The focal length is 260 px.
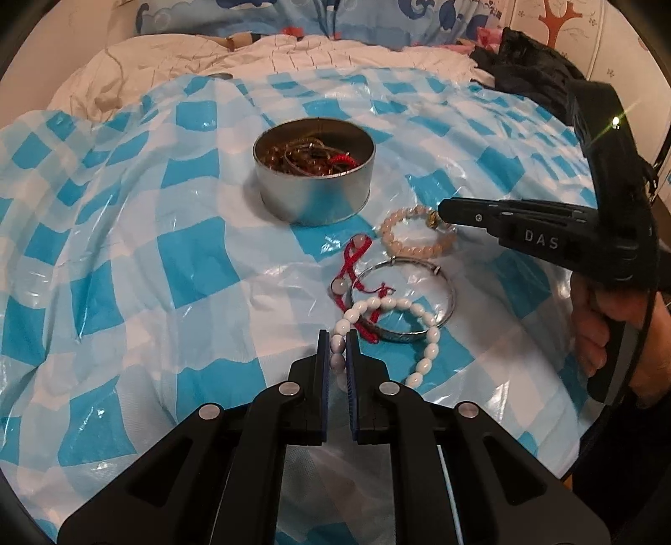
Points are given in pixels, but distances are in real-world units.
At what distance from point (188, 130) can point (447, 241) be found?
287mm

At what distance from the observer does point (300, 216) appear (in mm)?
192

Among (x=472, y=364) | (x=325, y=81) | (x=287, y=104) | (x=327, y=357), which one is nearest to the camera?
(x=327, y=357)

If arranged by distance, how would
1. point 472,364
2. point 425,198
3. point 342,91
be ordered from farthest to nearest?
point 342,91
point 425,198
point 472,364

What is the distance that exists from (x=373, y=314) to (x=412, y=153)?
177 millimetres

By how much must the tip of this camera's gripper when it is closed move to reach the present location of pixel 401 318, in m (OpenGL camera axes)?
(0.041, 0.008, -0.020)

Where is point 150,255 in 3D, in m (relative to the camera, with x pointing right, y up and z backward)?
(-0.132, 0.013, -0.153)

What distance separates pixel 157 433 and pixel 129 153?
0.955 ft

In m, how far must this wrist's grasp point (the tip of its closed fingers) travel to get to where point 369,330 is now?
0.026

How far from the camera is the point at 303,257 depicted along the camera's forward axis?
17.9cm

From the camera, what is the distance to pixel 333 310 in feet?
0.508

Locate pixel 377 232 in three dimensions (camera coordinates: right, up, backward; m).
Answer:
(0.033, 0.031, -0.191)

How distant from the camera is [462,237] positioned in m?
0.190

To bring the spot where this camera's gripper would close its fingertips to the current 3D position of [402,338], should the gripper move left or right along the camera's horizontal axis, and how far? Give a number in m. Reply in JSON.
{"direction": "right", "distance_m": 0.039}

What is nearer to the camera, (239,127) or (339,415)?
(339,415)

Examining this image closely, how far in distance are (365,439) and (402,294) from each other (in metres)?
0.107

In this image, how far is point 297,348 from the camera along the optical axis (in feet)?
0.450

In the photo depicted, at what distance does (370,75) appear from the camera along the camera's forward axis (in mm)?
415

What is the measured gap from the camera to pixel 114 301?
0.139m

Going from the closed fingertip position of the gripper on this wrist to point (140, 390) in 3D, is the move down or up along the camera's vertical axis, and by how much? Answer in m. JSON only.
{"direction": "down", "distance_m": 0.028}

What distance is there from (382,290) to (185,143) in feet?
0.795

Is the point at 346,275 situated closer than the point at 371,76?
Yes

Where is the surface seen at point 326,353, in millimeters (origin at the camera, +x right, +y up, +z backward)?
(-3, -33, -103)

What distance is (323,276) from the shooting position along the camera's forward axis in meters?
0.164

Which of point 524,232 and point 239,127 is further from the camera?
point 239,127

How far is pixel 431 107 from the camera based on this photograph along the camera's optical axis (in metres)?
0.309

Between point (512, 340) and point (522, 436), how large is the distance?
2.47 inches
